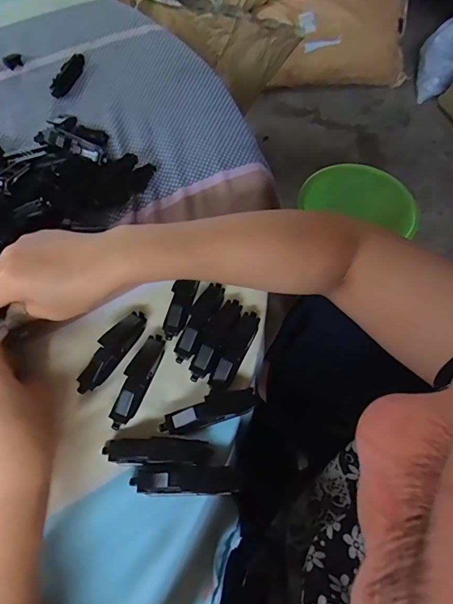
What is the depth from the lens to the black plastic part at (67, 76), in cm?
51.7
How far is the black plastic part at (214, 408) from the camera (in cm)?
31.8
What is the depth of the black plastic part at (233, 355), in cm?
34.1
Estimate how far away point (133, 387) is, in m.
0.321
